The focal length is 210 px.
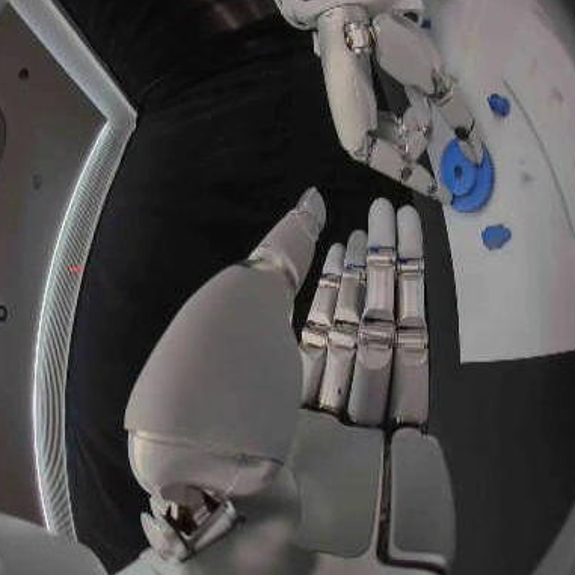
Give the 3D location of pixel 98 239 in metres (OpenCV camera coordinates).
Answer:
(-1.055, -0.223, 0.835)

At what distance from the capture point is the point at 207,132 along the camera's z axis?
0.874 meters

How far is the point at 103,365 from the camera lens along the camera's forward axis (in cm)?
63.4

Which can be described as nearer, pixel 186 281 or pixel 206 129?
pixel 186 281

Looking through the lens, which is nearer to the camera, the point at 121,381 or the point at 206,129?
the point at 121,381

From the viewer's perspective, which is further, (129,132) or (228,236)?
(129,132)

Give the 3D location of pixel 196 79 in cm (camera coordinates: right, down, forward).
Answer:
(-58.8, -112.7, 102.0)

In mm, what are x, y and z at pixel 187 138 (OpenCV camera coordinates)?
(-516, -636, 893)

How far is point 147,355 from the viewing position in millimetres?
621

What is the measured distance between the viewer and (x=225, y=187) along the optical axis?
2.462ft

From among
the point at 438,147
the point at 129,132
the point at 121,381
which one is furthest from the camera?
the point at 129,132

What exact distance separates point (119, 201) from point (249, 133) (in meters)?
0.793

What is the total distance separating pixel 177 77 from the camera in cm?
97.5

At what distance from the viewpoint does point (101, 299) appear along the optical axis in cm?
72.1

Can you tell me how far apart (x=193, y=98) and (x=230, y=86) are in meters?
0.254

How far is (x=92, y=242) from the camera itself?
83.9 cm

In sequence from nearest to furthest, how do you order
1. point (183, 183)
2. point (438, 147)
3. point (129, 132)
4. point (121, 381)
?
point (438, 147), point (121, 381), point (183, 183), point (129, 132)

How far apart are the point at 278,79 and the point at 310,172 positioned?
0.618 metres

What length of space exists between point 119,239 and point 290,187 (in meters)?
0.849

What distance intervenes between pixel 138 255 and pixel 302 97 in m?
0.957

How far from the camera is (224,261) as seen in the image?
2.186 ft

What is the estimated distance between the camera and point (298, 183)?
2.281ft

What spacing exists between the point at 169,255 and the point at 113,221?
533 millimetres
